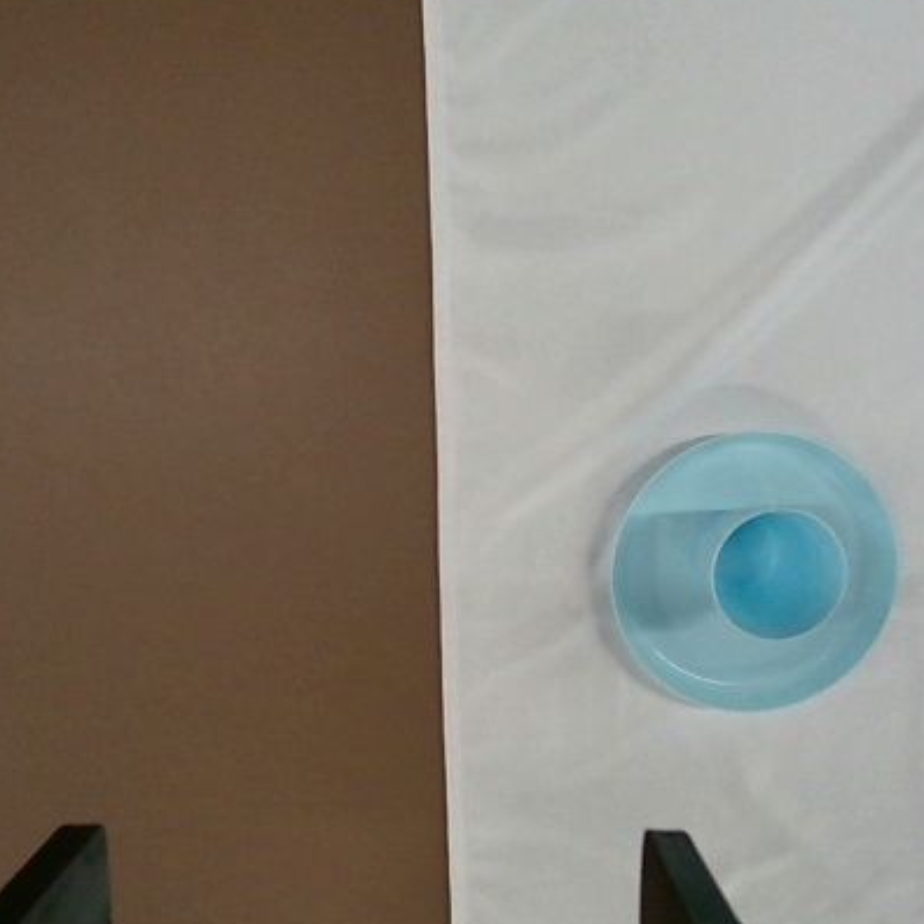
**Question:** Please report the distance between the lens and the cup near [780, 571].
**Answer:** 58.3 cm.

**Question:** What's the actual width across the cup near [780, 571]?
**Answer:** 7.4 cm.

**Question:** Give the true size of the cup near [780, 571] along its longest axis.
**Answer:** 14.1 cm.

